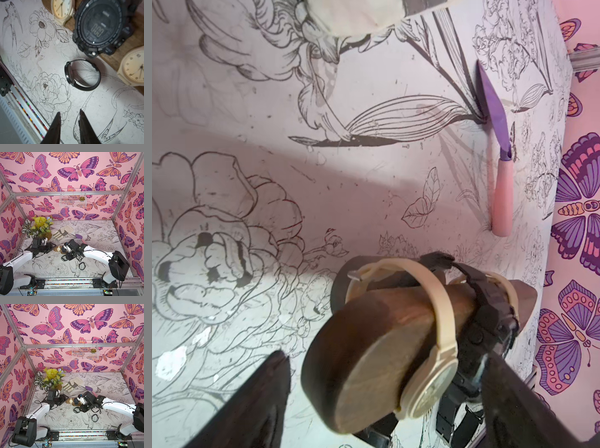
The gap from the gripper tips to the stand located at 355,380 is around 1.1 cm.
